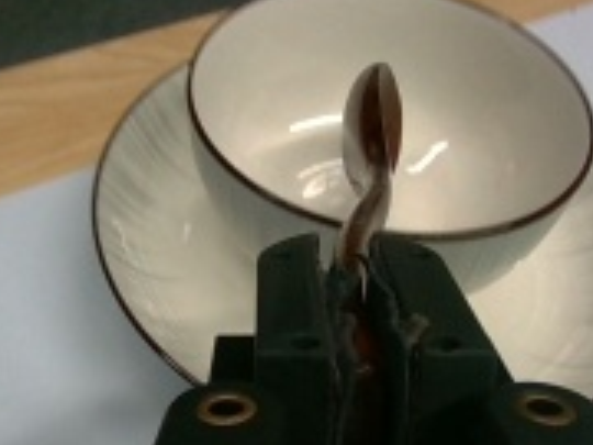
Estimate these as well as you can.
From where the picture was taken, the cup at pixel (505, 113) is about 23.2 cm away.
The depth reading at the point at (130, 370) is 21.7 cm.
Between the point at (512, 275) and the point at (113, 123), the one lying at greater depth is the point at (113, 123).
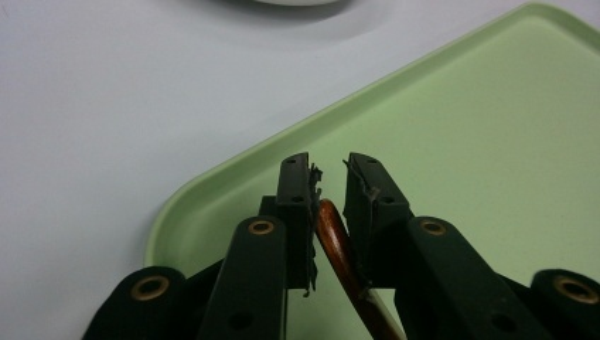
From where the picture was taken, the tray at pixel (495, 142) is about 18.1 cm away.
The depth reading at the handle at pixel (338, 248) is 8.8 cm.
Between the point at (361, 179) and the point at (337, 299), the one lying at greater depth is the point at (337, 299).
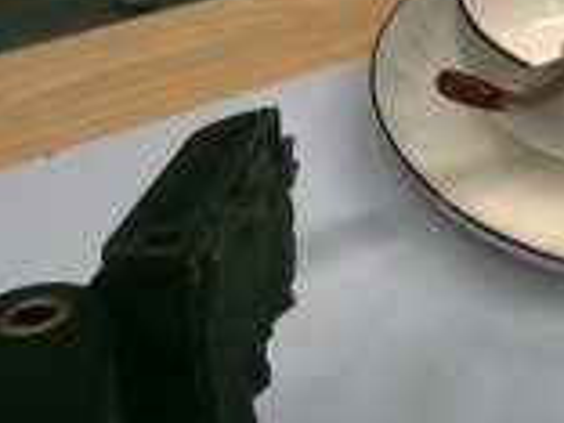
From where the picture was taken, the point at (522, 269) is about 27.3 cm away.
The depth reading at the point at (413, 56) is 31.4 cm.
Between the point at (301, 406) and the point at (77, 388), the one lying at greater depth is the point at (301, 406).
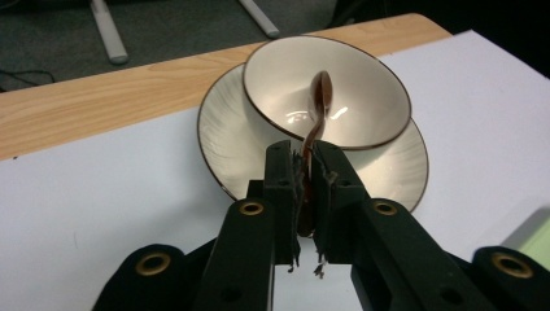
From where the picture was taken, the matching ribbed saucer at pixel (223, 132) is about 21.7 cm away.
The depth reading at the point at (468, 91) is 34.7 cm.
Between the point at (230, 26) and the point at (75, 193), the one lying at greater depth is the point at (230, 26).
